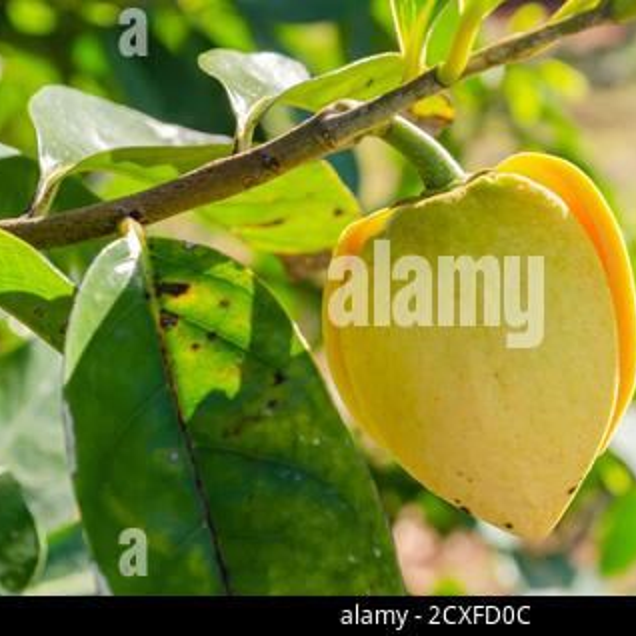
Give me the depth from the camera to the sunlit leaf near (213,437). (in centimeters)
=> 24.2 centimeters.
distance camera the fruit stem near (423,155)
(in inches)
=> 10.2 inches.
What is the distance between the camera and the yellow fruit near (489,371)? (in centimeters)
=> 24.2 centimeters.
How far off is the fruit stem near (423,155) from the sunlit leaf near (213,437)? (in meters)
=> 0.041 meters.
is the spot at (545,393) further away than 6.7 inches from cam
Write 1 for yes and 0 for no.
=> 1
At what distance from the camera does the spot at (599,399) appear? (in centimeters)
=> 24.6 centimeters.
